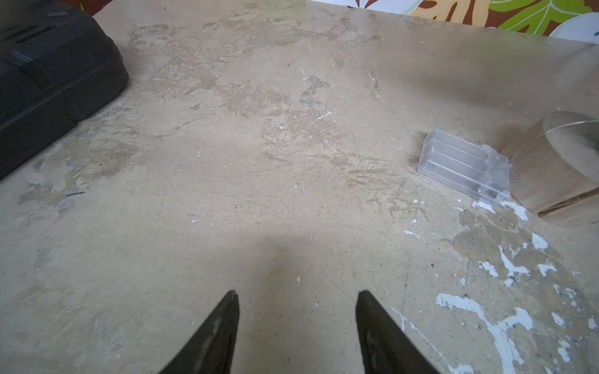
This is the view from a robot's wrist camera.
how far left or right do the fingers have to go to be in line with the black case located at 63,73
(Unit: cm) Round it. Left 21 centimeters.
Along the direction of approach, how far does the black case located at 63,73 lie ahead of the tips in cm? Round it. 14 centimeters.
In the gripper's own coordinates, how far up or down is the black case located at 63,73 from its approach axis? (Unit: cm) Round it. Up 9 centimeters.
